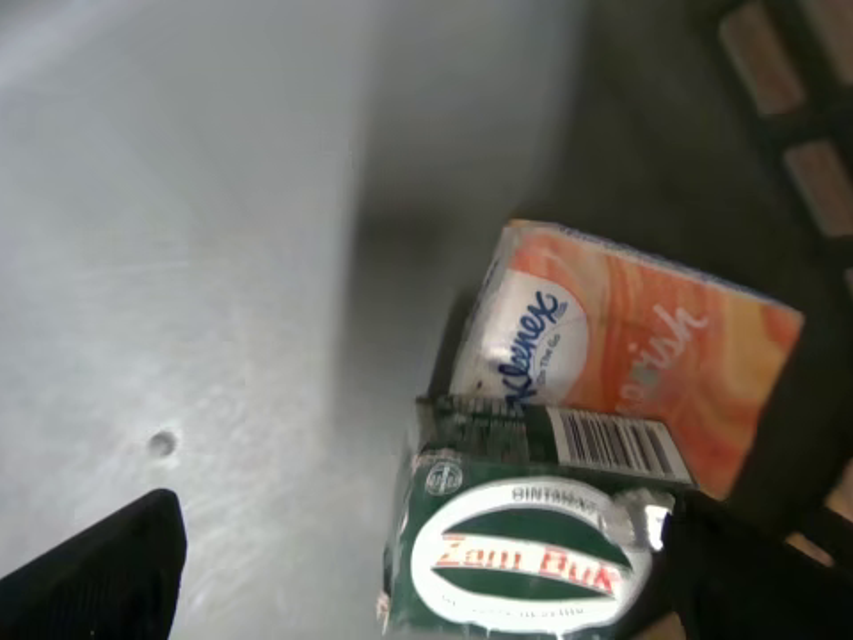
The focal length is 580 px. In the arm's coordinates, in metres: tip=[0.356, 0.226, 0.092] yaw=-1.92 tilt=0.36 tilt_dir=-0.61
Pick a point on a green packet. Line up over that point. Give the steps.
Green packet: pixel (535, 488)
Spot straight below the gripper: (402, 458)
Offset right in the image ≈ 0.028 m
Offset up in the image ≈ -0.005 m
Image right, in the arm's axes = (cos(yaw), sin(yaw)) = (cos(-1.92), sin(-1.92)) = (-0.342, -0.940)
Image up, in the arm's axes = (-sin(yaw), cos(yaw)) = (0.940, -0.342)
Move = offset right × image right + offset up × image up = 0.028 × (-0.342, -0.940) + (-0.005) × (0.940, -0.342) = (-0.014, -0.025) m
Target = tip + move = (0.356, 0.226) + (-0.014, -0.025) = (0.342, 0.201) m
Length of the move = √((-0.014)² + (-0.025)²) = 0.029 m
Lined up to begin with (within 0.02 m)? 0.029 ≥ 0.02, so no
